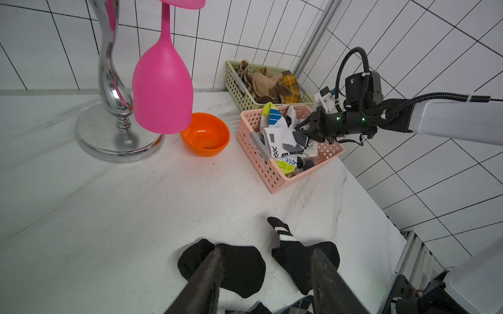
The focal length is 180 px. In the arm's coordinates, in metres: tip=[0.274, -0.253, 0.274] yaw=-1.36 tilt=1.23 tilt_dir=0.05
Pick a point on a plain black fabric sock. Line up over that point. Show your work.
Plain black fabric sock: pixel (243, 262)
Spot straight below the gripper: (191, 301)
Offset right in the image: about 0.078 m
Offset up in the image: about 0.055 m
Image right, in the arm's axes = (cos(yaw), sin(yaw)) = (cos(-1.36), sin(-1.36)) = (0.209, -0.978)
Image up, in the arm's axes = (-sin(yaw), cos(yaw)) = (0.978, 0.209)
Move = offset right * image right + offset up * image up = 0.078 * (0.209, -0.978) + 0.055 * (0.978, 0.209) = (0.070, -0.065) m
Target = tip + move = (0.274, -0.253) + (0.070, -0.065) = (0.344, -0.318) m
Length of the move = sqrt(0.070^2 + (-0.065)^2) = 0.096 m
Lined up already (within 0.02 m)? 0.096 >= 0.02, so no
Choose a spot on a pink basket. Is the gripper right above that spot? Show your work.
Pink basket: pixel (276, 181)
Spot straight below the gripper: (191, 301)
Offset right in the image: about 0.134 m
Offset up in the image: about 0.209 m
Image right, in the arm's axes = (cos(yaw), sin(yaw)) = (cos(-1.36), sin(-1.36)) = (0.209, -0.978)
Image up, in the arm's axes = (-sin(yaw), cos(yaw)) = (0.978, 0.209)
Move = offset right * image right + offset up * image up = 0.134 * (0.209, -0.978) + 0.209 * (0.978, 0.209) = (0.232, -0.087) m
Target = tip + move = (0.274, -0.253) + (0.232, -0.087) = (0.506, -0.340) m
Length of the move = sqrt(0.232^2 + (-0.087)^2) = 0.248 m
Lined up (within 0.02 m)? 0.248 >= 0.02, so no
